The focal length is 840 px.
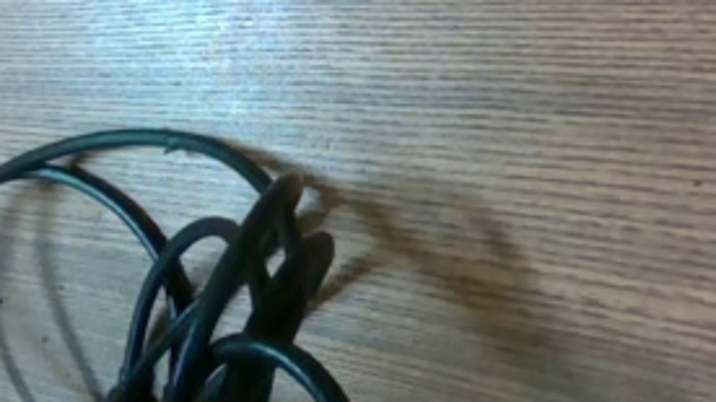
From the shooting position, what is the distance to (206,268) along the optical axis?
26.5 centimetres

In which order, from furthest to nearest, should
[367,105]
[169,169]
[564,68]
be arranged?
[169,169] → [367,105] → [564,68]

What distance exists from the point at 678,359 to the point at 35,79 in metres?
0.222

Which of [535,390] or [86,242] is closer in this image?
[535,390]

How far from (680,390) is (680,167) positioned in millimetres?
53

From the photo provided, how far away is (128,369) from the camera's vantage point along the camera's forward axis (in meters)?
0.268

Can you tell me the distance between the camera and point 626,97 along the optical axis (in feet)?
0.715

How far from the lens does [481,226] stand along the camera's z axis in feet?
0.759

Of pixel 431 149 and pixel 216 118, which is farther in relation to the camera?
pixel 216 118

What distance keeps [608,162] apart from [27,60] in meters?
0.198

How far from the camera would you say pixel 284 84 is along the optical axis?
25.3cm

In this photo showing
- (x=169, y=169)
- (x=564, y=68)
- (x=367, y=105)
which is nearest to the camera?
(x=564, y=68)

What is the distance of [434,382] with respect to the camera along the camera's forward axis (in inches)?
9.30

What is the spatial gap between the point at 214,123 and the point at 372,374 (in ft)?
0.299

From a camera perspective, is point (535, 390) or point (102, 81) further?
point (102, 81)

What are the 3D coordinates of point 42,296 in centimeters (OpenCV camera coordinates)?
(-11.6, 3.5, 29.4)

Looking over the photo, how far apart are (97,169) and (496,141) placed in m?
0.134

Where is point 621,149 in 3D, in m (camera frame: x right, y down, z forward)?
(0.061, -0.011, 0.218)

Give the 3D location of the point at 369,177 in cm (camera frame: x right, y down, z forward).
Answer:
(0.2, -0.6, 24.3)

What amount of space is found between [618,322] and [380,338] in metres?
0.062

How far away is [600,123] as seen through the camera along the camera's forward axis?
220mm

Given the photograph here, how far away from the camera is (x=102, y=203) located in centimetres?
28.2

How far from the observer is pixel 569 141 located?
0.223 metres
